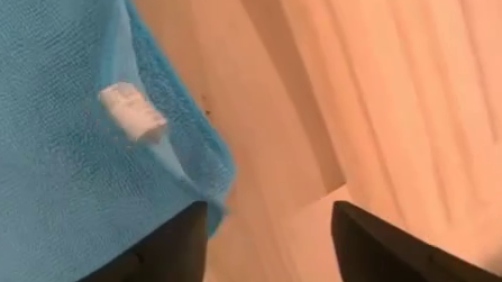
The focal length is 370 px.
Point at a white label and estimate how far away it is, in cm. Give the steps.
Pixel: (133, 111)
Opposite edges: (119, 124), (148, 100)
Apparent size = sqrt((148 - 119)^2 + (124 - 100)^2) = 38 px
Real size: about 1.7 cm
Distance from the camera = focal length * real size / apparent size = 370 * 1.7 / 38 = 16.6 cm
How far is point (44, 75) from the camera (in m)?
0.157
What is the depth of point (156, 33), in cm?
17.8
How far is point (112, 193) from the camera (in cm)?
17.1
